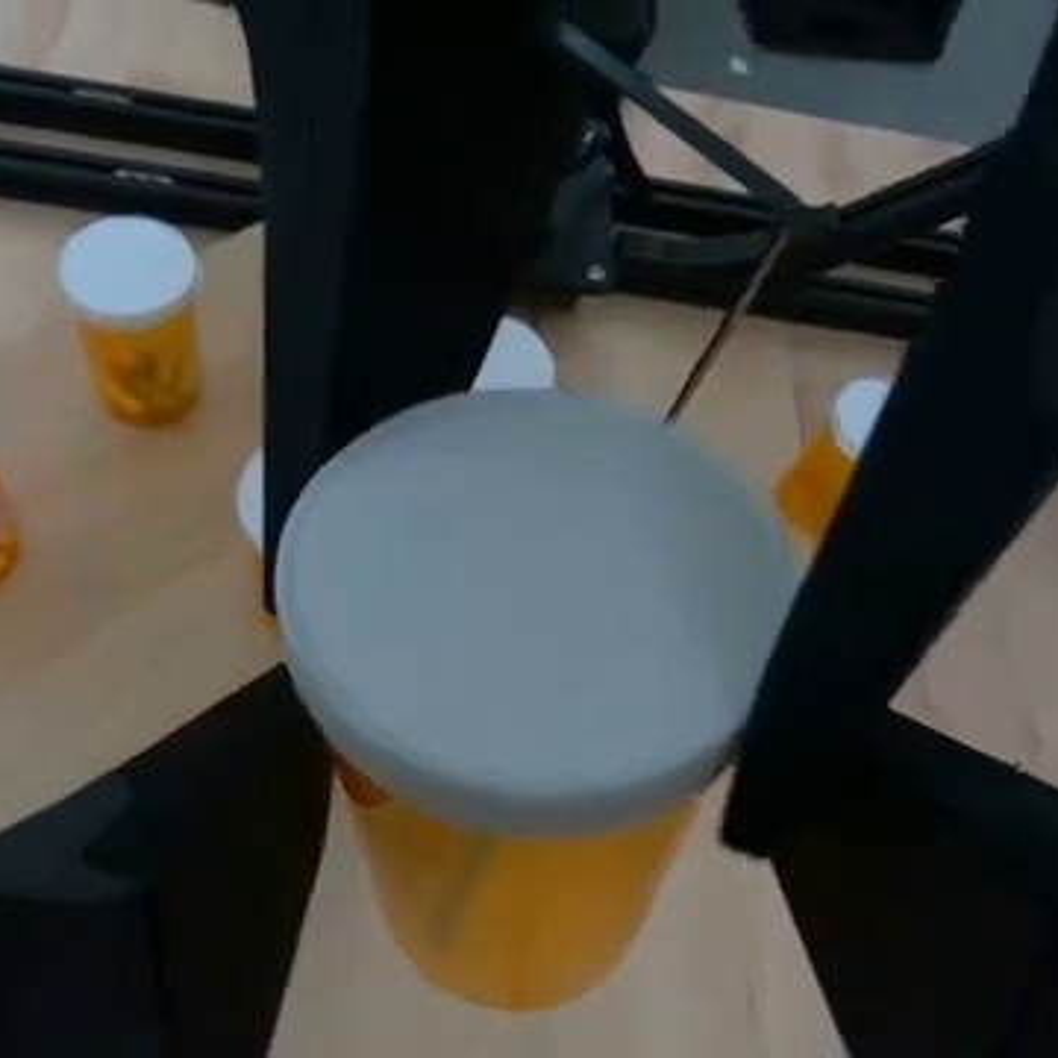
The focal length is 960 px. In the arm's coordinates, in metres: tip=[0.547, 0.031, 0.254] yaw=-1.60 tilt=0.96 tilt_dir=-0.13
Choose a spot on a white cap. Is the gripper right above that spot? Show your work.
White cap: pixel (539, 577)
Where the gripper would land: (558, 704)
Offset right in the picture ~ -0.009 m
Offset up in the picture ~ -0.003 m
Picture right, in the arm's axes = (cos(yaw), sin(yaw)) = (cos(-1.60), sin(-1.60)) = (-0.029, -1.000)
Picture up, in the arm's axes = (-sin(yaw), cos(yaw)) = (1.000, -0.029)
Move = offset right * picture right + offset up * picture up = -0.009 * (-0.029, -1.000) + (-0.003) * (1.000, -0.029) = (-0.003, 0.009) m
Target = tip + move = (0.547, 0.031) + (-0.003, 0.009) = (0.544, 0.040) m
Distance to move = sqrt((-0.003)**2 + 0.009**2) = 0.009 m
Lined up (within 0.02 m)? 0.009 < 0.02, so yes
